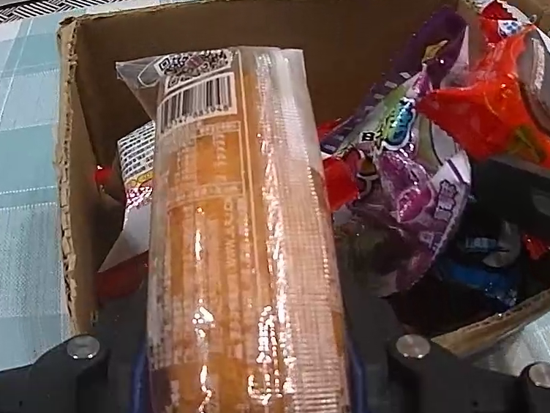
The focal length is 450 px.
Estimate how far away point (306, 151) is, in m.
0.100
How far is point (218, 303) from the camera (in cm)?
7.6
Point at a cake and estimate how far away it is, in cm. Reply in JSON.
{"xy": [243, 244], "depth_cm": 8.2}
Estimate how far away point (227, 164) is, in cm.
9.2
